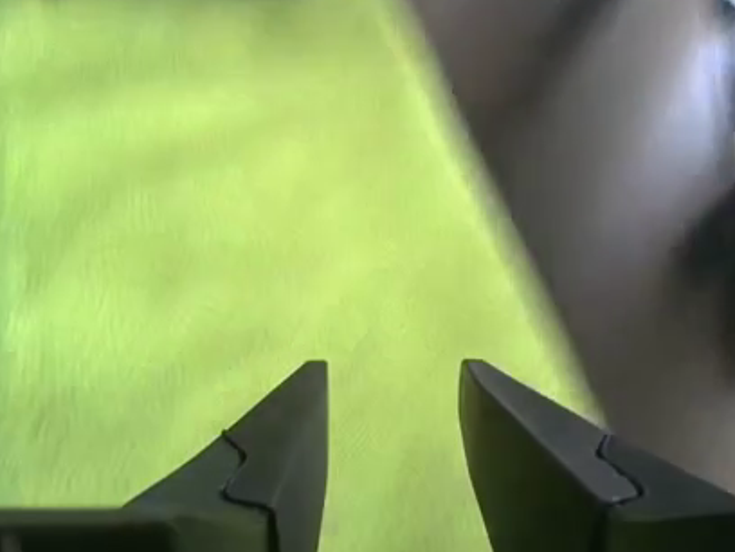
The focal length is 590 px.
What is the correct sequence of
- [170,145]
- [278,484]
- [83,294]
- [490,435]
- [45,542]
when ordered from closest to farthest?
[45,542] < [278,484] < [490,435] < [83,294] < [170,145]

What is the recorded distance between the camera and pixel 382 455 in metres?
0.155

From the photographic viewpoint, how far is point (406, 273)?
188 millimetres

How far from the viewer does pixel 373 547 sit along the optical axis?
142mm

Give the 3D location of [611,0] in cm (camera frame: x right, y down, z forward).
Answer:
(13.4, -15.1, 32.7)

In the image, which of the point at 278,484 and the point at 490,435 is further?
the point at 490,435

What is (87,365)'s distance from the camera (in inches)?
5.54

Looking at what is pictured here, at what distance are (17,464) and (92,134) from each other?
0.096 m

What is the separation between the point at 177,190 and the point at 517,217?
121 millimetres

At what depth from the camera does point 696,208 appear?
0.257 metres

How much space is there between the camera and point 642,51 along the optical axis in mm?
311

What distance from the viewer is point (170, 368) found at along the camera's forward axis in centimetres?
14.7

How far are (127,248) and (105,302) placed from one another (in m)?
0.018

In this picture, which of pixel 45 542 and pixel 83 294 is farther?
pixel 83 294

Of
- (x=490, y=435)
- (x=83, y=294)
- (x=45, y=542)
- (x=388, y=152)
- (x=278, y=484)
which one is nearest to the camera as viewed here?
(x=45, y=542)

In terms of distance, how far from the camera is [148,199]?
169mm

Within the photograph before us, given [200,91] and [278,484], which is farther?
[200,91]

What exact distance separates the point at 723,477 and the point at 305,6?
0.744 feet

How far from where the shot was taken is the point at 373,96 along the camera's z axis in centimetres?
22.2

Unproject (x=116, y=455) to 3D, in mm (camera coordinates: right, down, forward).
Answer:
(-59, 42, 133)

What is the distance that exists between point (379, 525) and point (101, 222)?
111mm

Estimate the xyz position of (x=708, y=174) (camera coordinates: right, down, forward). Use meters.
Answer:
(0.157, -0.047, 0.274)

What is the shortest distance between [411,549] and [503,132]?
163 mm
